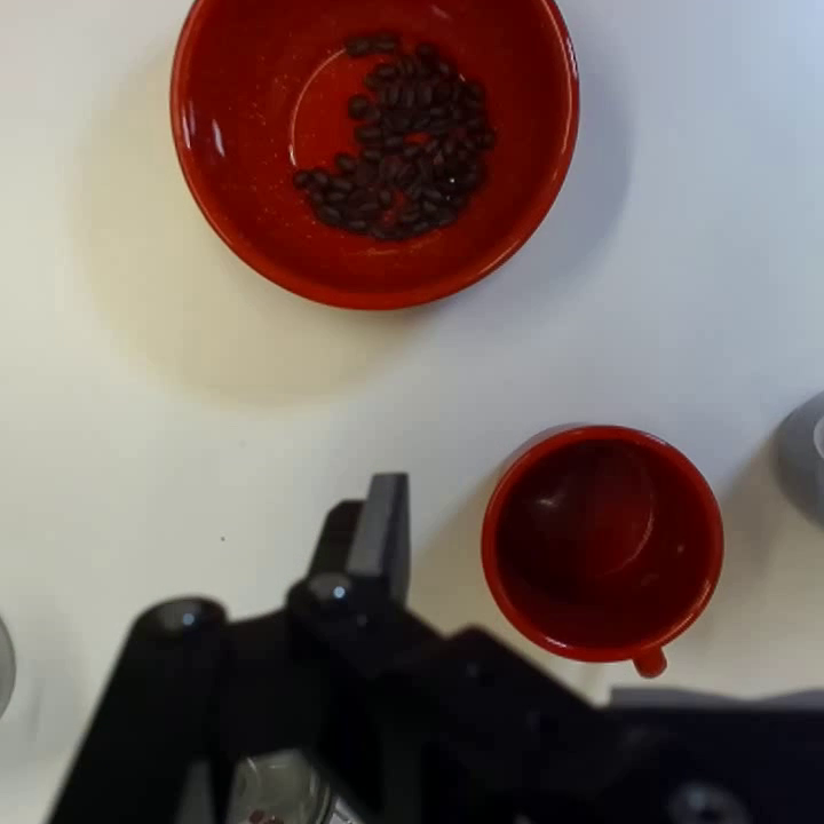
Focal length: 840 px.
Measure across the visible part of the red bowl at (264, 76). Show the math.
Real span ≈ 15.3 cm
Opposite edges: (177, 154), (571, 154)
Span in pixels = 571 − 177 = 394 px
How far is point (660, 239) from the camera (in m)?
0.390
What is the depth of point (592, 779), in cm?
7.6
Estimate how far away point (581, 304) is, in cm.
39.3
